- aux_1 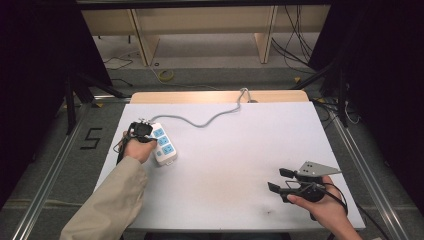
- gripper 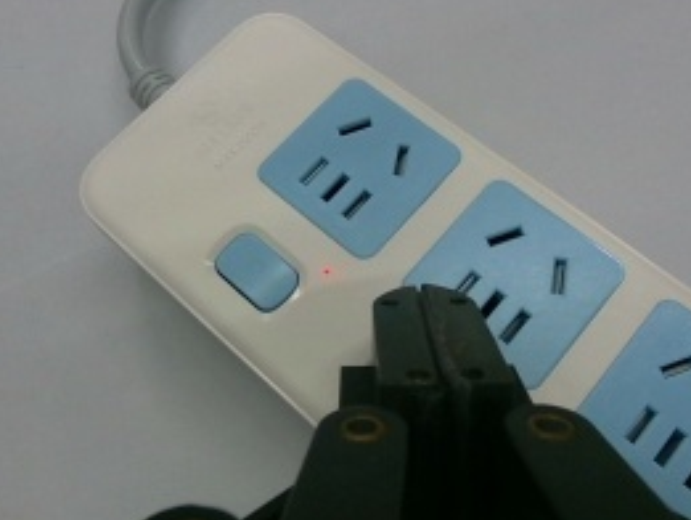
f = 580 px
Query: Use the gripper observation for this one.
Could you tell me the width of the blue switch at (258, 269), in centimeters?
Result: 1.2 centimetres.
